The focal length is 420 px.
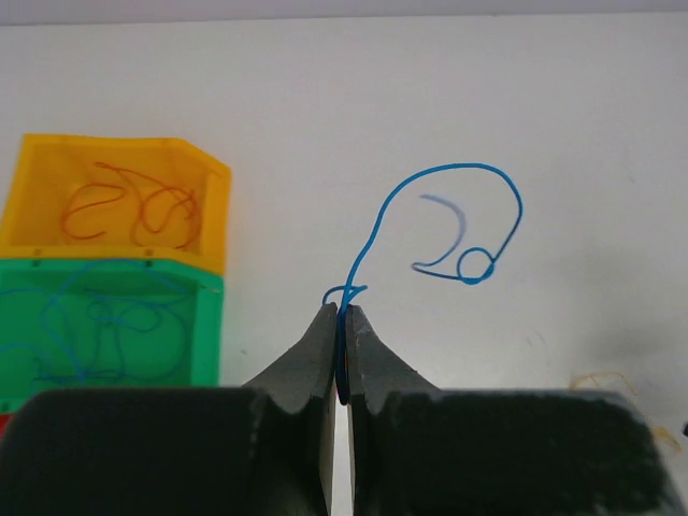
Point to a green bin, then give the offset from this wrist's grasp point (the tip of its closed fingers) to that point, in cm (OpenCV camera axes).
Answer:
[205, 296], offset (-12.8, 1.2, 23.8)

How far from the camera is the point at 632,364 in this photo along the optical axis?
46.5 cm

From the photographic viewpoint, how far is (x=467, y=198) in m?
0.508

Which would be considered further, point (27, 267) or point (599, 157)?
point (599, 157)

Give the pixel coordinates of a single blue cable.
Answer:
(462, 166)

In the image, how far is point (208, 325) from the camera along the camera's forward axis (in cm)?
38.2

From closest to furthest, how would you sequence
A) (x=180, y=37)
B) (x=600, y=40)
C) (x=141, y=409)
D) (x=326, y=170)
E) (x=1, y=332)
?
(x=141, y=409) < (x=1, y=332) < (x=326, y=170) < (x=180, y=37) < (x=600, y=40)

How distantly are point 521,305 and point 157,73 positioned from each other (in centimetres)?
51.3

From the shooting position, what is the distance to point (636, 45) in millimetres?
631

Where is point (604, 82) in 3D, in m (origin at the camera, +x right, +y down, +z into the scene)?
(0.370, -0.262, 0.599)

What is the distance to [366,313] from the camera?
44.6 cm

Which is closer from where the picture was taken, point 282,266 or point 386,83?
point 282,266

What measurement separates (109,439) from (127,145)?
422 millimetres

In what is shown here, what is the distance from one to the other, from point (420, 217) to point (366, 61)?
0.762ft

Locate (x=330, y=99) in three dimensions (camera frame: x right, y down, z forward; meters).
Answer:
(-0.021, -0.208, 0.530)

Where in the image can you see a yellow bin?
[210,183]

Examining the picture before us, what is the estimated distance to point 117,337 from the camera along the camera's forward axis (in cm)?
40.4

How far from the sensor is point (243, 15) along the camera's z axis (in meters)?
0.549

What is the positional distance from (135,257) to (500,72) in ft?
1.709

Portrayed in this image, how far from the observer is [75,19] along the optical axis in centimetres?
51.4
